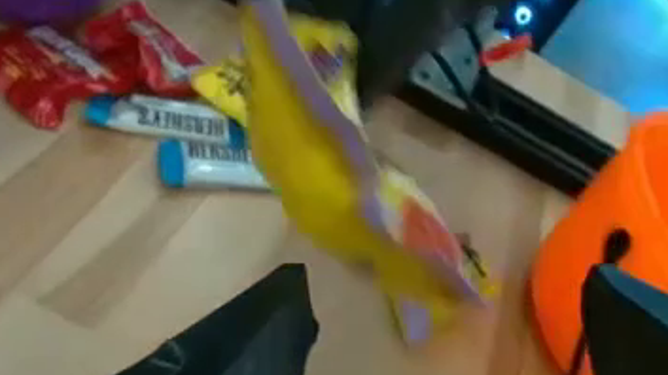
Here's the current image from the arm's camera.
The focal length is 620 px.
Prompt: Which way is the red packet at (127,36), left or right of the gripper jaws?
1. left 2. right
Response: 1.

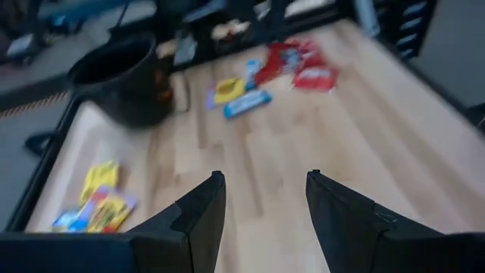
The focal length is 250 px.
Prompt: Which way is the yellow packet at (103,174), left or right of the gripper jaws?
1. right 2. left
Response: 2.

